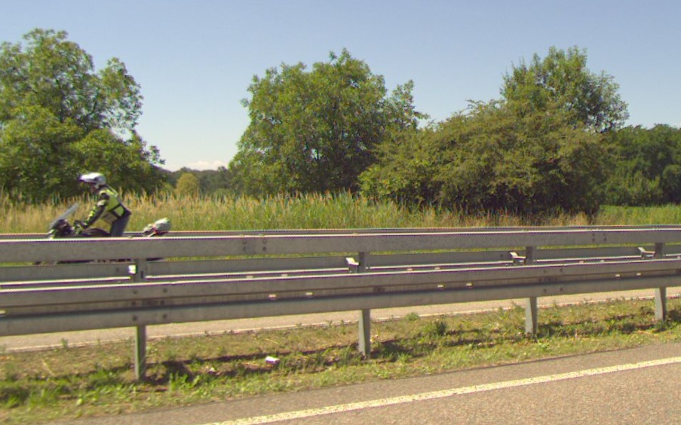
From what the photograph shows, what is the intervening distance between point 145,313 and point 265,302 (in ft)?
3.11

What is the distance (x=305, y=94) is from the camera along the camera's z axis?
5141 centimetres

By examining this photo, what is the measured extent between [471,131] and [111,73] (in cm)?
3020

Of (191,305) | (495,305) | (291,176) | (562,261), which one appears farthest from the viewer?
(291,176)

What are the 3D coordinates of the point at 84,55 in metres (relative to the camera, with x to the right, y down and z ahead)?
(-17.11, -10.16, 51.16)

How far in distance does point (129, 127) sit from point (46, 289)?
1836 inches

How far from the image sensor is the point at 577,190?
119 ft

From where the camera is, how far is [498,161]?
28.6m

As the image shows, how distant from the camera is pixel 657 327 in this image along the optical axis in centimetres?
782

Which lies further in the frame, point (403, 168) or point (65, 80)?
point (65, 80)

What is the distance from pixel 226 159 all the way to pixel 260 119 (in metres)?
4.41

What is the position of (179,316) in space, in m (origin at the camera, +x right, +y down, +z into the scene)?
(-1.23, 0.77, 5.93)

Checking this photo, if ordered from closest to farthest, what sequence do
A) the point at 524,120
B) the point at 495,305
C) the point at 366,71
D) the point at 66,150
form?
the point at 495,305 < the point at 524,120 < the point at 66,150 < the point at 366,71

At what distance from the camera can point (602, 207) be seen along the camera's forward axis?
2960cm

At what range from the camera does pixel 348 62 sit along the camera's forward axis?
51973 millimetres

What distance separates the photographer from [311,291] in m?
6.43

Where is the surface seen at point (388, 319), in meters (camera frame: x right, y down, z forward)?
(0.52, 1.08, 7.83)

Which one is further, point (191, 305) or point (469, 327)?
point (469, 327)

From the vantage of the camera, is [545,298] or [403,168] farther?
[403,168]

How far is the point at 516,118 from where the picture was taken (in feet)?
101

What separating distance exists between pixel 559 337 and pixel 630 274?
1493mm

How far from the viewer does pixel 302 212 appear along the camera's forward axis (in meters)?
24.8

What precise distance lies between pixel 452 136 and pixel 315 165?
65.9 feet
